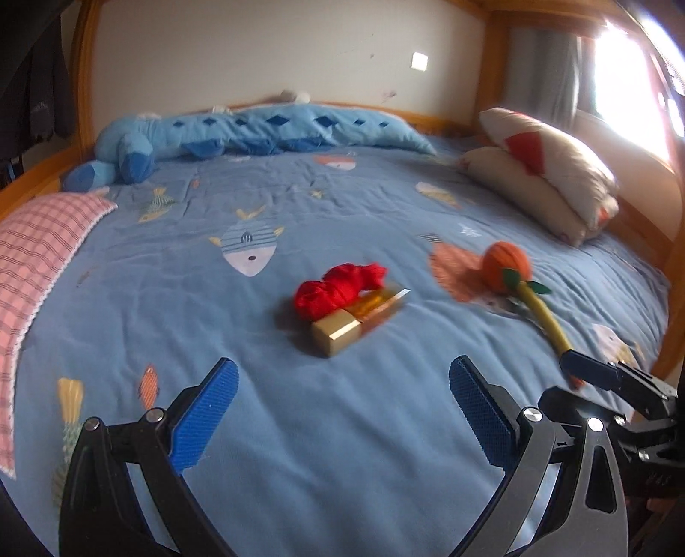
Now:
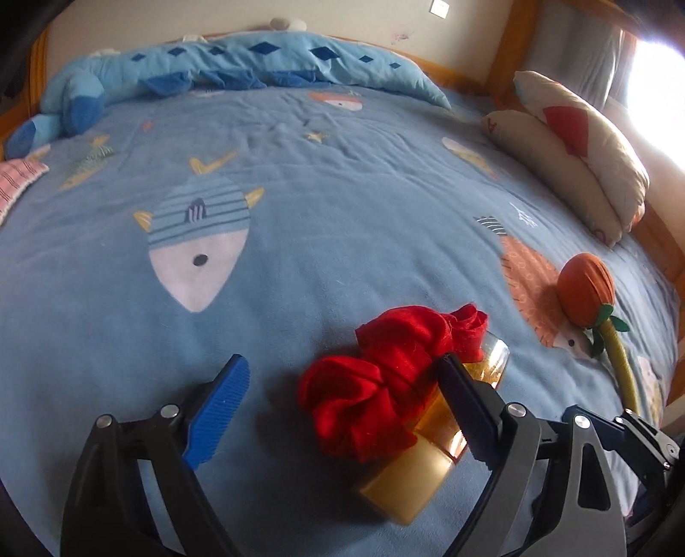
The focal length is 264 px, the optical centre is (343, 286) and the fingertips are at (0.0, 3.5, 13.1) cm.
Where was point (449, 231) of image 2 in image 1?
[392, 242]
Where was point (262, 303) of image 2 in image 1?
[283, 273]
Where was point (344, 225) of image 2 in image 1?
[328, 242]
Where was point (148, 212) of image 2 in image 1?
[218, 237]
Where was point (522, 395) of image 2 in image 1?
[425, 319]
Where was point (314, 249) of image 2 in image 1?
[309, 253]
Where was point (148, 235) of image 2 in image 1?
[221, 247]
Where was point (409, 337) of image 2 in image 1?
[340, 275]
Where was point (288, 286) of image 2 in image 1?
[296, 266]
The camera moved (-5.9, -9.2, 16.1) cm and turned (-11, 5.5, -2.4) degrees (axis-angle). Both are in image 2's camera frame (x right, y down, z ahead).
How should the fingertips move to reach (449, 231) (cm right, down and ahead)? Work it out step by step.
Same point in image 1: (392, 242)
Lens distortion: too large to triangulate
Estimated depth ~ 24.1 cm
Right of the camera ~ 10.4 cm
Down from the camera ~ -5.4 cm
From the fingertips = (right, down, depth) - fingertips = (10.4, -5.4, 24.1) - (0.0, 3.5, 13.1) = (10.4, -8.9, 11.0) cm
Between the fingers? no
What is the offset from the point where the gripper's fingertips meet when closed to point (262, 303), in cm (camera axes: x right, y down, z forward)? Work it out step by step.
Same point in image 1: (283, 273)
Lens distortion: small
With the camera's turn undone = (283, 273) rotated by (11, -5.5, 2.4) degrees = (255, 217)
Shift in y = 217 - 303 = -86 px
Pixels from centre = 217 - 286 = -69 px
Depth = (focal length * move down - pixels from centre * move ahead) / shift = (264 * (-9.2) - (-69) * 16.1) / (-86) = (-2428.8 - (-1110.9)) / (-86) = -1317.9 / (-86) = 15.3 cm
Right of the camera ~ -4.9 cm
Down from the camera ~ 1.0 cm
From the fingertips = (right, down, depth) - fingertips = (-4.9, 1.0, 15.3) - (0.0, 3.5, 13.1) = (-4.9, -2.5, 2.2) cm
Between the fingers? no
